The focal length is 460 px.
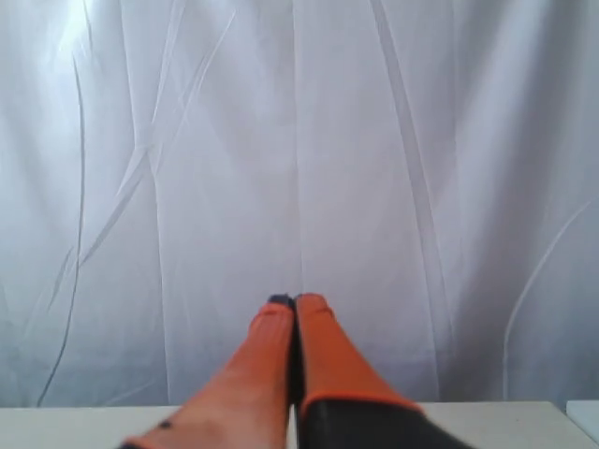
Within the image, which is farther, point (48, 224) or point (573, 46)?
point (48, 224)

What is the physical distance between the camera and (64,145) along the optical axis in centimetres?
78.7

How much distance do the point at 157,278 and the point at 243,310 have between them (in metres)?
0.160

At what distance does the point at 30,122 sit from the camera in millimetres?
784

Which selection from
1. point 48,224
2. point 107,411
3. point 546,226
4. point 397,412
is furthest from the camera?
point 48,224

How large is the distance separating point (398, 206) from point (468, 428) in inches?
13.12

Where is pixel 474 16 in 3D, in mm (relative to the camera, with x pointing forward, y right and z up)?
(712, 270, 289)

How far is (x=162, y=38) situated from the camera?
2.442 ft

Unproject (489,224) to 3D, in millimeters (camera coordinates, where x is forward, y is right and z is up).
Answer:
(753, 310, -32)

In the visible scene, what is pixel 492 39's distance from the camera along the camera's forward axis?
0.718m

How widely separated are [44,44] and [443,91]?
2.130ft

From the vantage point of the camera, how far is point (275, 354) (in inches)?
3.37

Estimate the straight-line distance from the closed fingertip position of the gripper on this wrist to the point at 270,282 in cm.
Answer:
68.0

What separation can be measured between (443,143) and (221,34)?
1.294 ft

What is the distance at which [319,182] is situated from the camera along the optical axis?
76.4 cm

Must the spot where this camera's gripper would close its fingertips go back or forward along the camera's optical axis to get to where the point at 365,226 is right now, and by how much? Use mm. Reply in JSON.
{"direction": "forward", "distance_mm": 649}

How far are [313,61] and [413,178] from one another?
0.813 feet

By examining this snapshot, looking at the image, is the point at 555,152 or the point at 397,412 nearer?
the point at 397,412

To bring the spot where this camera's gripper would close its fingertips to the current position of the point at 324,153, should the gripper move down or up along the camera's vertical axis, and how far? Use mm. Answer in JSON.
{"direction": "up", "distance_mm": 116}

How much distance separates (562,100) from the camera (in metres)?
0.716

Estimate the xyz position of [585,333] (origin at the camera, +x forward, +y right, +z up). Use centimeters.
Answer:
(75.8, 46.7, -20.9)

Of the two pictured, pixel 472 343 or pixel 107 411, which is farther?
pixel 472 343

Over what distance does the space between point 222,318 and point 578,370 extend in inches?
23.56

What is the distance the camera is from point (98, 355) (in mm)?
829

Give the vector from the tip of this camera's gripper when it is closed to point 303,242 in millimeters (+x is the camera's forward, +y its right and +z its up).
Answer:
(660, 10, -32)

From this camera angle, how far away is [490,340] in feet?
2.526

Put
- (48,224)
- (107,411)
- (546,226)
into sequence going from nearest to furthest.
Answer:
1. (107,411)
2. (546,226)
3. (48,224)
